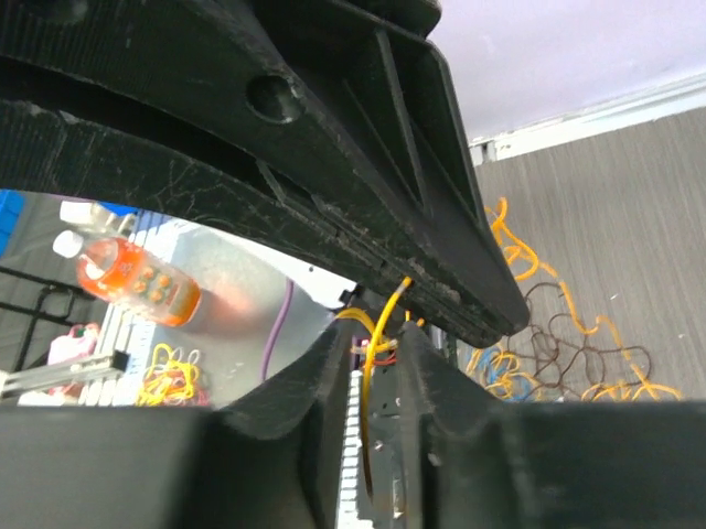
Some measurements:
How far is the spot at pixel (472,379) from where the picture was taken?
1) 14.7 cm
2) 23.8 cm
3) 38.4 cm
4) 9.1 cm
4
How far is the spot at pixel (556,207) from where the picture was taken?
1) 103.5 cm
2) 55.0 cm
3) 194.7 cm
2
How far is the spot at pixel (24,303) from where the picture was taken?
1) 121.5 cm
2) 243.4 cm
2
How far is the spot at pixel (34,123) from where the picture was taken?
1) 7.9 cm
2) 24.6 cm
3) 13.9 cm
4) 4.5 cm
1
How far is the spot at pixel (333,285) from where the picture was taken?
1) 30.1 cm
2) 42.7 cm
2
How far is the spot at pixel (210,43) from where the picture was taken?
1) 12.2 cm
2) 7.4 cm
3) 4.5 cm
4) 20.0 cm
2
